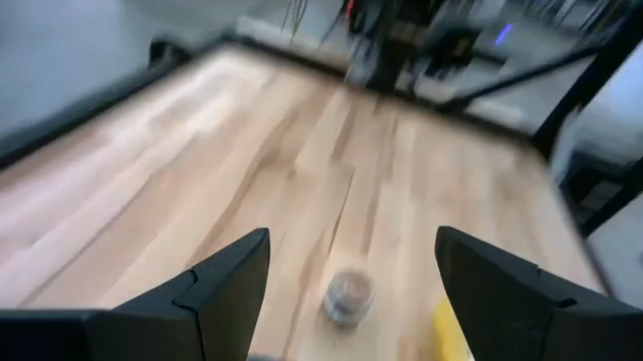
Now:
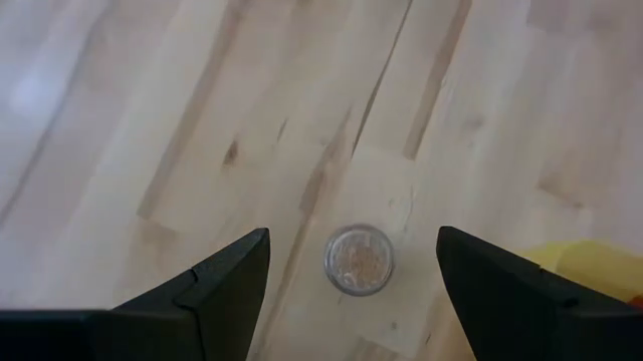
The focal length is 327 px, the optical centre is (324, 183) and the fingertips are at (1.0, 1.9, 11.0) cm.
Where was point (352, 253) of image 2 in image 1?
[352, 284]
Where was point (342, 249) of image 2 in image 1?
[344, 283]
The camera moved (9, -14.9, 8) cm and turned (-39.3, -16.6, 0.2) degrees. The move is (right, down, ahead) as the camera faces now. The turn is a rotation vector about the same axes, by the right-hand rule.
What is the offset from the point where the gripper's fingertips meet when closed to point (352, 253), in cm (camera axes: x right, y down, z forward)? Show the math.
Same point in image 1: (352, 284)
Lens distortion: small
Without the rotation = (352, 284) rotated by (39.3, 16.6, -0.2) degrees = (459, 47)
Disparity in y = 47 − 253 = -206 px
Pixels from centre = 47 − 183 = -136 px
Depth = (focal length × move down − pixels from centre × move ahead) / disparity = (327 × (-14.9) − (-136) × 8) / (-206) = (-4872.3 − (-1088)) / (-206) = -3784.3 / (-206) = 18.4 cm
Right of the camera = (x − centre x) × depth / focal length = (352 − 324) × 18.4 / 327 = 1.6 cm
Down from the camera = (y − centre y) × depth / focal length = (253 − 183) × 18.4 / 327 = 3.9 cm
From the fingertips = (right, down, depth) − fingertips = (1.6, 3.9, 18.4) − (1.0, 1.9, 11.0) = (0.6, 2.0, 7.4) cm
Would the fingertips close on that exact spot? no
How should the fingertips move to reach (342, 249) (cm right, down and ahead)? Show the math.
Same point in image 1: (344, 283)
Lens distortion: small
Without the rotation = (344, 283) rotated by (39.3, 16.6, -0.2) degrees = (450, 46)
Disparity in y = 46 − 249 = -203 px
Pixels from centre = 46 − 183 = -137 px
Depth = (focal length × move down − pixels from centre × move ahead) / disparity = (327 × (-14.9) − (-137) × 8) / (-203) = (-4872.3 − (-1096)) / (-203) = -3776.3 / (-203) = 18.6 cm
Right of the camera = (x − centre x) × depth / focal length = (342 − 324) × 18.6 / 327 = 1.0 cm
Down from the camera = (y − centre y) × depth / focal length = (249 − 183) × 18.6 / 327 = 3.8 cm
From the fingertips = (right, down, depth) − fingertips = (1.0, 3.8, 18.6) − (1.0, 1.9, 11.0) = (0.0, 1.9, 7.6) cm
Would the fingertips close on that exact spot? no
